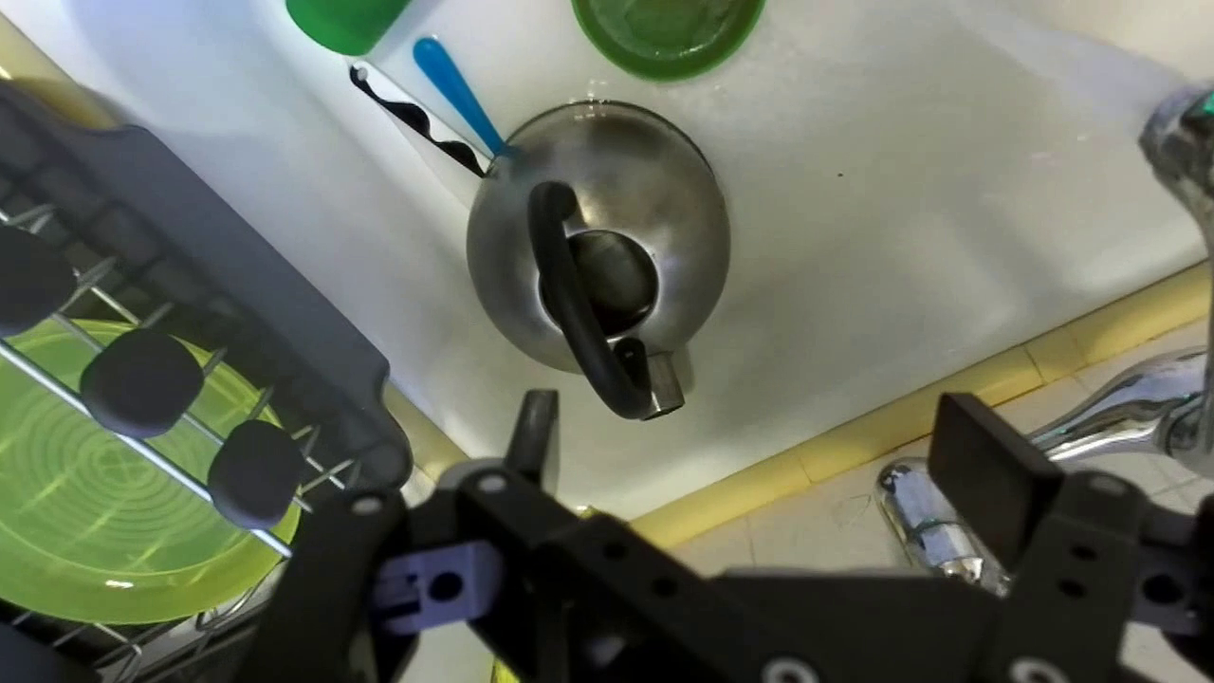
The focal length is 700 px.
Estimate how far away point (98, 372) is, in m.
0.278
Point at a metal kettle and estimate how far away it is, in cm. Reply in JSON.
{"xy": [600, 219], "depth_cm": 43.3}
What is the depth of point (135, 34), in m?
0.374
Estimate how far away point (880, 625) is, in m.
0.086
